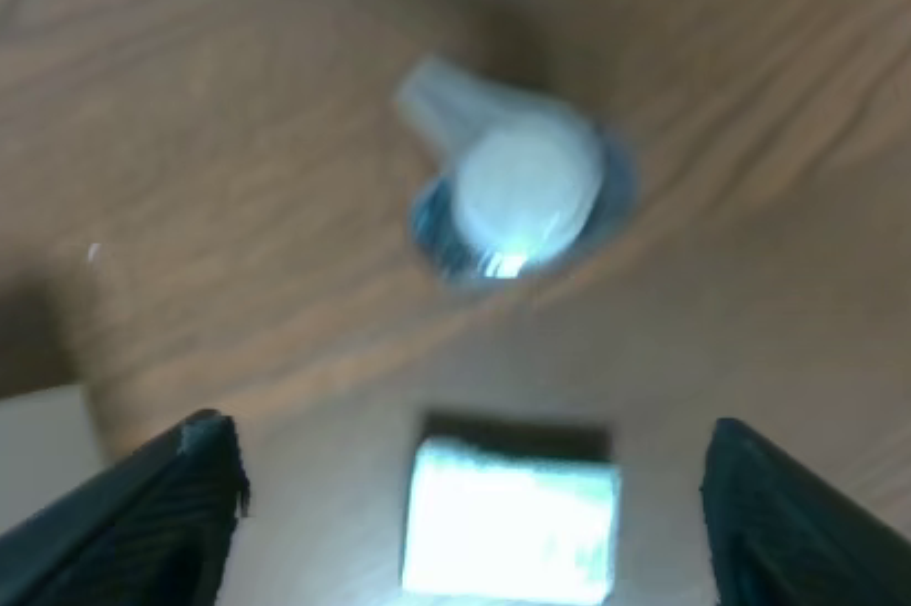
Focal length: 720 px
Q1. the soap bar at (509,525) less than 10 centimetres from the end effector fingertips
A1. Nope

